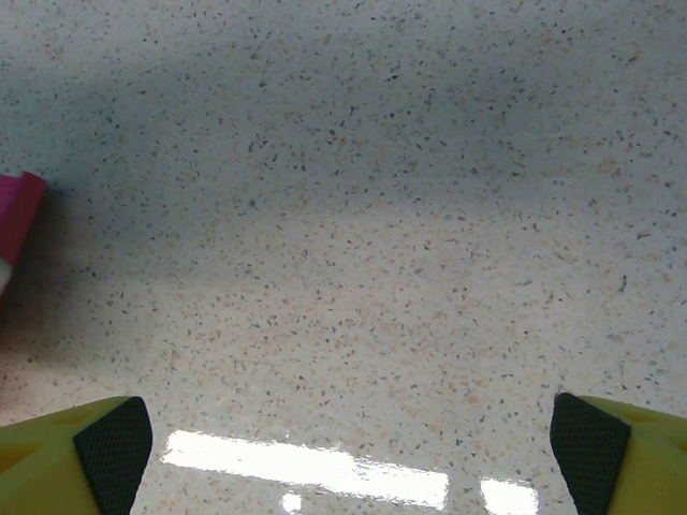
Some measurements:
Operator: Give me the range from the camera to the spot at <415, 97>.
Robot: 8.6 inches
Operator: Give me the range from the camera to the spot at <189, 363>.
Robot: 9.6 inches
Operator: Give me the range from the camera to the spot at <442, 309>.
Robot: 8.4 inches
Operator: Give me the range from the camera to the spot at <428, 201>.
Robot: 8.5 inches
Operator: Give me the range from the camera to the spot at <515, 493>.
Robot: 8.0 inches
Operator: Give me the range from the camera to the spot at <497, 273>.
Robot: 8.2 inches
